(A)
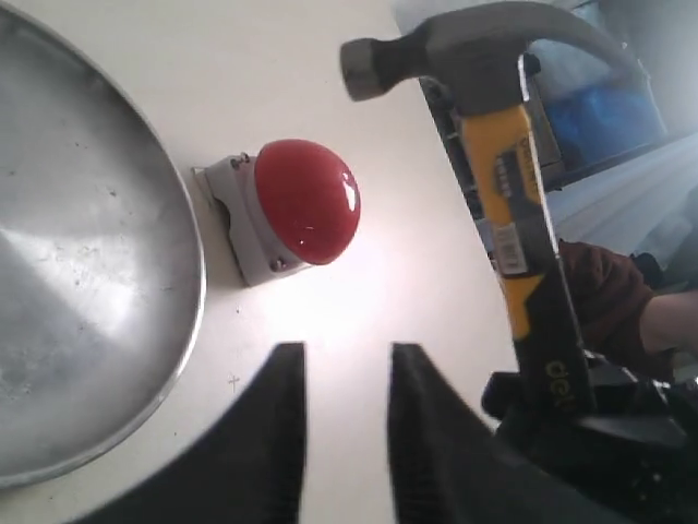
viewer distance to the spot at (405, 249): 608 mm.
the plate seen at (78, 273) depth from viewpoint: 245 mm.
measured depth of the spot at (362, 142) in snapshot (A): 605 mm.
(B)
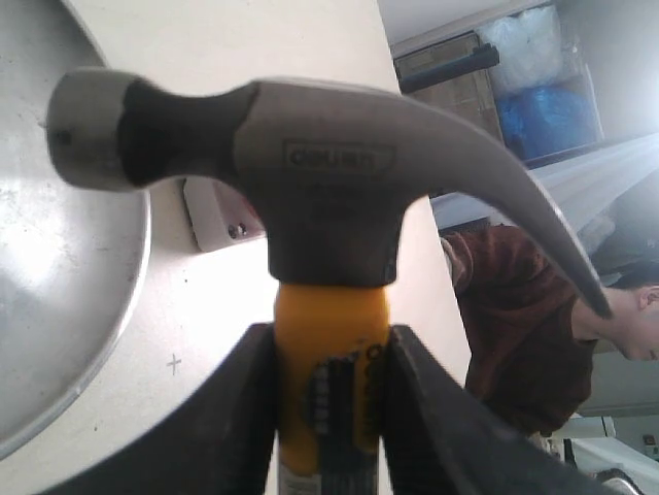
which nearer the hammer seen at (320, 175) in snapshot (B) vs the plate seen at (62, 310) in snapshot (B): The hammer.
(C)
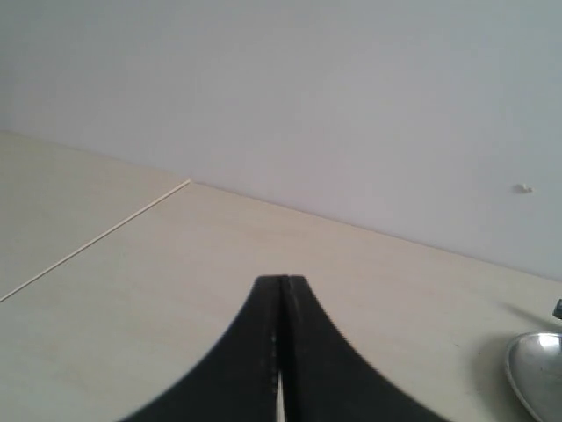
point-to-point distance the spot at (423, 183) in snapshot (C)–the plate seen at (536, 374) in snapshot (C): 296 mm.
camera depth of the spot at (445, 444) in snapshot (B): 70 mm.
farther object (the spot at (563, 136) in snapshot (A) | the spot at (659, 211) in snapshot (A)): The spot at (563, 136) in snapshot (A).
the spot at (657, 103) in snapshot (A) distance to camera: 3088 mm.
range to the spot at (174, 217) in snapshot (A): 291 mm.
